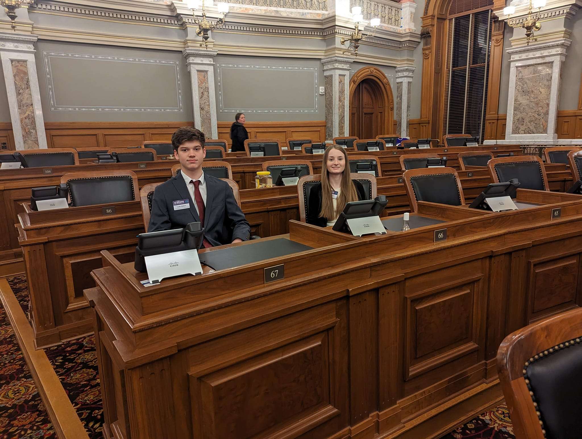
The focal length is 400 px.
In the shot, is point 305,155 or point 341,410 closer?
point 341,410

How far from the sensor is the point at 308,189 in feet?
8.25

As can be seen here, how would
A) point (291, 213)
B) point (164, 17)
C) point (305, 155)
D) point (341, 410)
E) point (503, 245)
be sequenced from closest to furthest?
1. point (341, 410)
2. point (503, 245)
3. point (291, 213)
4. point (305, 155)
5. point (164, 17)

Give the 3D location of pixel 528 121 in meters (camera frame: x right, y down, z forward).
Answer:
(4.90, -2.02, 8.17)

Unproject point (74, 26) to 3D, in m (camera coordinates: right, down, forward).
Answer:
(-3.81, -3.39, 6.96)

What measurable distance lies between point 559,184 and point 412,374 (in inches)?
148

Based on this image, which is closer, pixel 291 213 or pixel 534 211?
pixel 534 211

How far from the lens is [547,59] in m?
7.69

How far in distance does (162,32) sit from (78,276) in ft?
22.2

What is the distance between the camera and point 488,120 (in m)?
9.43

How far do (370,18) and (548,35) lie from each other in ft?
13.1

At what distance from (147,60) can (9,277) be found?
5.49 metres

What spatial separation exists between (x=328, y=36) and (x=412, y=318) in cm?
886

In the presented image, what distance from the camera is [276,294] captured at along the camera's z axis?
3.91 feet

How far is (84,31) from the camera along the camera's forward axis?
7.04 m

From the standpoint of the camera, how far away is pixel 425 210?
7.20 feet

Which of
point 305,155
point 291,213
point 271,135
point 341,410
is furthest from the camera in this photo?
point 271,135

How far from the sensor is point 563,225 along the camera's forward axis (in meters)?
1.99

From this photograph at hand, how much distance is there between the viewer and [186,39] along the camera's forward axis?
25.4 ft

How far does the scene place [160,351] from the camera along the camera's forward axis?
0.97 meters

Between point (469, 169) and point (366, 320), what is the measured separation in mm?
3429

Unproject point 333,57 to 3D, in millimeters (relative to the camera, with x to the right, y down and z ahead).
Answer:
(966, -3672, 9008)

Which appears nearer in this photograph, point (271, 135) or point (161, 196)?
point (161, 196)
